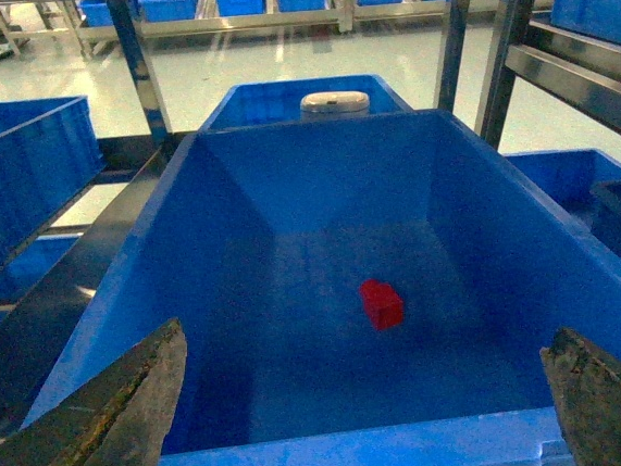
The camera's distance to the surface at (524, 204) comes out to 37.7 cm.
The camera is separated from the red block at (383, 303) by 47.4 cm.
The direct distance between the red block at (383, 303) and the surface at (76, 99) works out to 85.9 cm.
The camera depth at the surface at (268, 106) is 101.2 cm.
distance from the surface at (524, 204) to the surface at (268, 106) is roughly 74.5 cm
The photo places the surface at (76, 99) at a depth of 97.5 cm.
In camera coordinates, the surface at (513, 72) has a depth of 90.7 cm.
